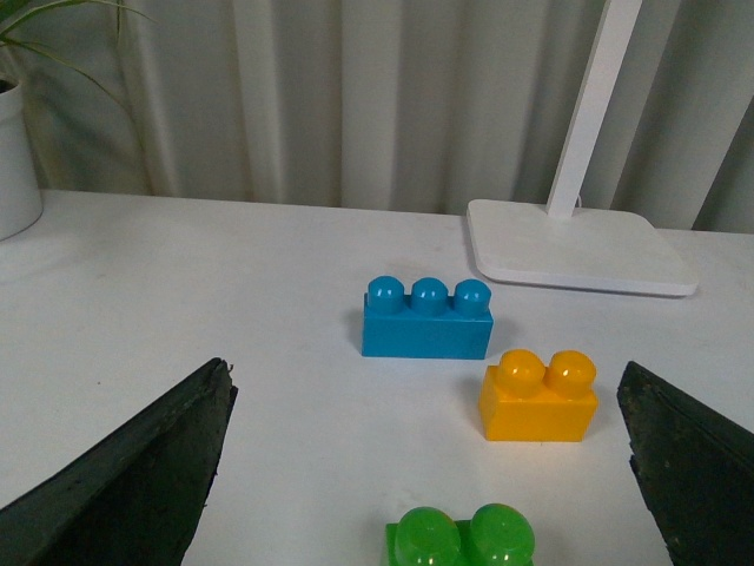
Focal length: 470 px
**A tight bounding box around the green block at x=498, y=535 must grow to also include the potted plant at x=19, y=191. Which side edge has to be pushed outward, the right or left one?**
left

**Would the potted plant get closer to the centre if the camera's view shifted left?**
yes

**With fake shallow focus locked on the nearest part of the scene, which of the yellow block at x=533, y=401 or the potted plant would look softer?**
the potted plant

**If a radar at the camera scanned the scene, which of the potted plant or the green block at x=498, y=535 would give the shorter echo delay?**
the green block

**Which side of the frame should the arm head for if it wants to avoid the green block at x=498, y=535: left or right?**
left

